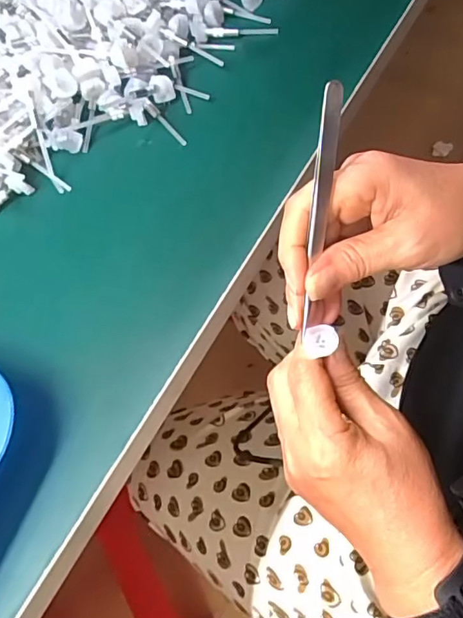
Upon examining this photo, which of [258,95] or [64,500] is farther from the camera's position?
[258,95]

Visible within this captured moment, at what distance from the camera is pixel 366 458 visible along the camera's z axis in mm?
246

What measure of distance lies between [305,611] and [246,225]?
1.050ft

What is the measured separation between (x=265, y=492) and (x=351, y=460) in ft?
0.798

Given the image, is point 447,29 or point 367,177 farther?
point 447,29

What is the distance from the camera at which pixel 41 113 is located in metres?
0.360

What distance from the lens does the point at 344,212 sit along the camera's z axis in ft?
0.793

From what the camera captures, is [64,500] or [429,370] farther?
[429,370]

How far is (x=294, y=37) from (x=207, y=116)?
0.319 feet

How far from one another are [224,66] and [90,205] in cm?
14.1

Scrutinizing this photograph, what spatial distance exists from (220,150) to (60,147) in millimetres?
119

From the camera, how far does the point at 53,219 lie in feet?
1.196

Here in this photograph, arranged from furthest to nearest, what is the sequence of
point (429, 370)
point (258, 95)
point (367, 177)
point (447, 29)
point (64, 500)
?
point (447, 29), point (429, 370), point (258, 95), point (64, 500), point (367, 177)

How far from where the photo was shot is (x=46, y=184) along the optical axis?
1.216 ft

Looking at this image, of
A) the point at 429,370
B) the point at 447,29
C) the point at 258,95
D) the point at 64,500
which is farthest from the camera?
the point at 447,29

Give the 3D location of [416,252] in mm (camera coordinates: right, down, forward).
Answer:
(92, -28, 233)

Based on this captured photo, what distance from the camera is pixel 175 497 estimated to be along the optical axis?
0.526m

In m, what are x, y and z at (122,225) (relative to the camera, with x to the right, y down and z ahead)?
(-0.070, -0.058, 0.347)

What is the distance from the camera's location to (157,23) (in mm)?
362

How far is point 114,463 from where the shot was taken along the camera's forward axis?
285 mm

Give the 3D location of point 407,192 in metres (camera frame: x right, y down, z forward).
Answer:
(0.087, -0.058, 0.231)

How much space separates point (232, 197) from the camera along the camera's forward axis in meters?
0.326

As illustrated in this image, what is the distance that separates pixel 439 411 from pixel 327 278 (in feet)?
0.619
